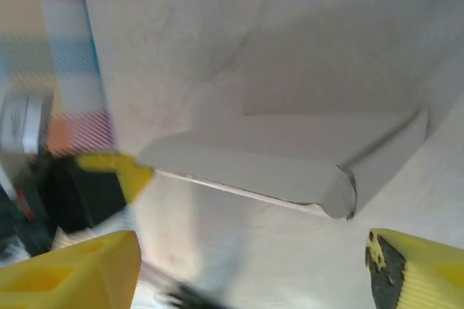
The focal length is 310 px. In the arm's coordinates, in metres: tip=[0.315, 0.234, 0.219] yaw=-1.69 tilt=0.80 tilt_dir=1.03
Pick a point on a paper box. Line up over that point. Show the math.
Paper box: pixel (322, 163)
Spot straight below the gripper: (363, 180)
Error right in the image ≈ -0.019 m
Error up in the image ≈ 0.007 m
Image right, in the arm's axes = (cos(yaw), sin(yaw)) = (cos(-1.69), sin(-1.69)) = (-0.119, -0.993)
Image up, in the arm's axes = (-sin(yaw), cos(yaw)) = (0.993, -0.119)
Move = error right · image right + error up · image up = -0.019 · (-0.119, -0.993) + 0.007 · (0.993, -0.119) = (0.009, 0.018) m
Goal = tip + move = (0.315, 0.234) + (0.009, 0.018) = (0.324, 0.252) m
Distance to move = √(0.009² + 0.018²) = 0.02012 m
Lined up already (within 0.02 m)? 0.02012 ≥ 0.02, so no
